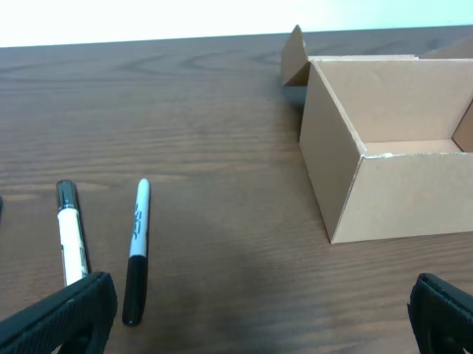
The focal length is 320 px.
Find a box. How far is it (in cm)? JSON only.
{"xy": [437, 137], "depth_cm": 38.3}
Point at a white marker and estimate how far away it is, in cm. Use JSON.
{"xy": [138, 265], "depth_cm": 23.8}
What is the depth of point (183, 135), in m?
0.37
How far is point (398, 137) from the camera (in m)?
0.38
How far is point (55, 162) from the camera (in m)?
0.33
